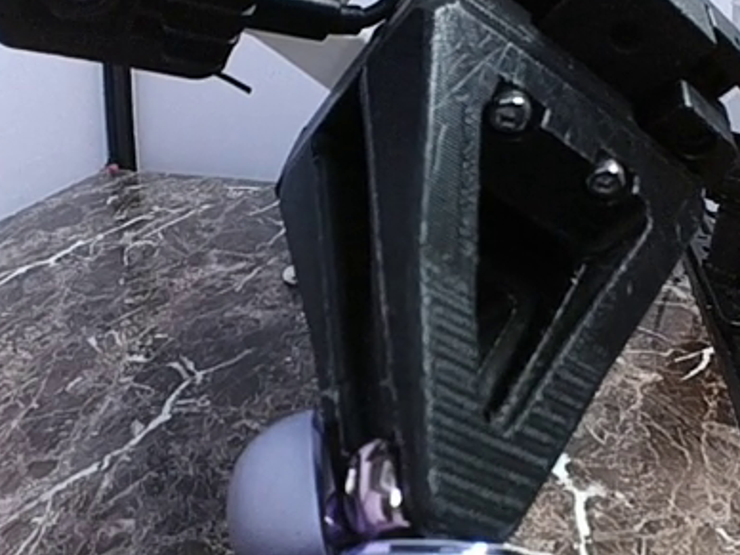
Euclidean distance the spot at <647, 473> to the spot at <252, 235> (cm) ... 41.5
the spot at <447, 48> z-depth (cm) ... 9.6
the spot at <102, 56> depth value (cm) ... 11.3
range to the spot at <460, 151> (cm) ... 9.4
far object the spot at <647, 473> vs the spot at <252, 235> ... spot at <252, 235>
the spot at <548, 401> z-depth (cm) ... 9.2
est. distance the spot at <630, 456> to the spot at <102, 56> (cm) ... 31.4
